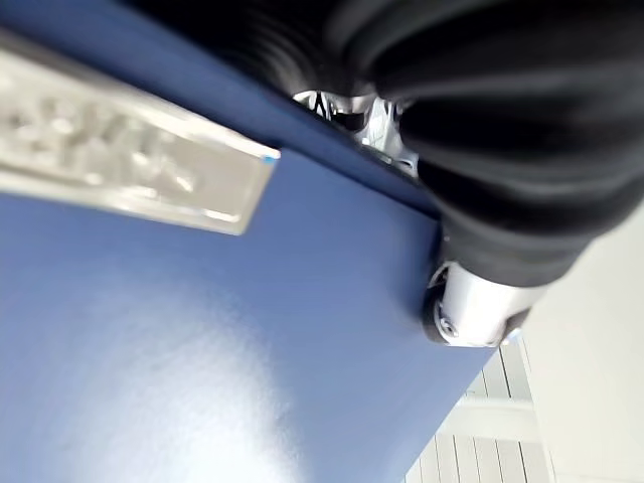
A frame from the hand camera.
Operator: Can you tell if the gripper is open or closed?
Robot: No, the view is too close and blurry to tell whether the gripper is open or closed.
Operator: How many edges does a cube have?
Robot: Twelve edges.
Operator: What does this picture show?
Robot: It is a blurry close-up of a smooth blue surface with a silvery embossed strip on the left, and a black ribbed part with a shiny metallic end on the right.
Operator: So how far away from us is the spot near (x=201, y=353) in this picture, in millimetres? Tell me briefly.
Robot: About 74 mm.
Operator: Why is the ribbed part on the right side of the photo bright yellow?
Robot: The ribbed part on the right is black, not yellow.
Operator: What's the z-distance of the point at (x=29, y=428) from the camera, in millimetres? Tell me briefly.
Robot: Depth: 67 mm.
